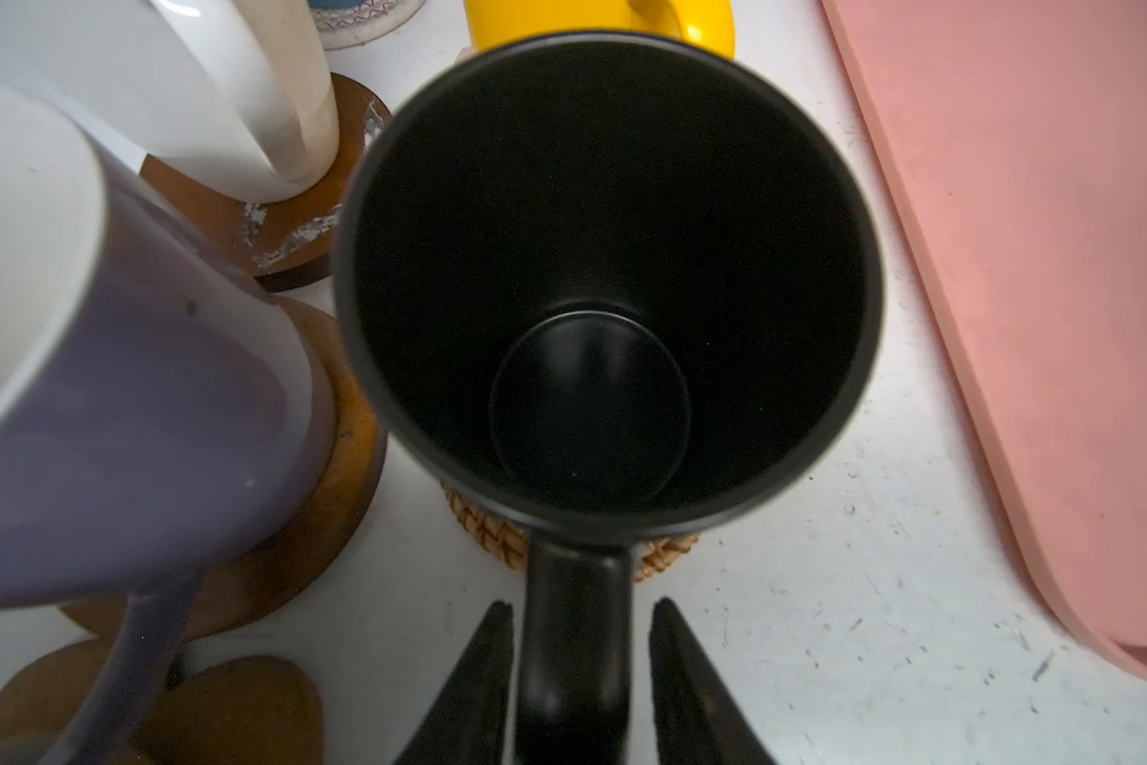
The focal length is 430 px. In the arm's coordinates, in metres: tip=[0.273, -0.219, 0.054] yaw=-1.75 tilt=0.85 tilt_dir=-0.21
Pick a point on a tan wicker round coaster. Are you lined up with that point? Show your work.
Tan wicker round coaster: pixel (494, 540)
Going straight down, the gripper lands at: (575, 621)
Error right in the picture ≈ -0.023 m
Error up in the picture ≈ 0.017 m
Picture right, in the arm's axes = (cos(yaw), sin(yaw)) = (cos(-1.75), sin(-1.75)) = (-0.178, -0.984)
Picture up, in the arm's axes = (-sin(yaw), cos(yaw)) = (0.984, -0.178)
Move = error right × picture right + error up × picture up = -0.023 × (-0.178, -0.984) + 0.017 × (0.984, -0.178) = (0.021, 0.020) m
Goal = tip + move = (0.273, -0.219) + (0.021, 0.020) = (0.294, -0.199) m
Length of the move = √(0.021² + 0.020²) = 0.029 m
Lined up (within 0.02 m)? 0.029 ≥ 0.02, so no
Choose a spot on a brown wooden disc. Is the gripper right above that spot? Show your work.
Brown wooden disc: pixel (273, 240)
Going straight down, the gripper lands at: (575, 621)
Error right in the picture ≈ -0.118 m
Error up in the picture ≈ 0.123 m
Picture right, in the arm's axes = (cos(yaw), sin(yaw)) = (cos(-1.75), sin(-1.75)) = (-0.178, -0.984)
Picture up, in the arm's axes = (-sin(yaw), cos(yaw)) = (0.984, -0.178)
Move = error right × picture right + error up × picture up = -0.118 × (-0.178, -0.984) + 0.123 × (0.984, -0.178) = (0.142, 0.094) m
Goal = tip + move = (0.273, -0.219) + (0.142, 0.094) = (0.415, -0.125) m
Length of the move = √(0.142² + 0.094²) = 0.170 m
Lined up (within 0.02 m)? 0.170 ≥ 0.02, so no
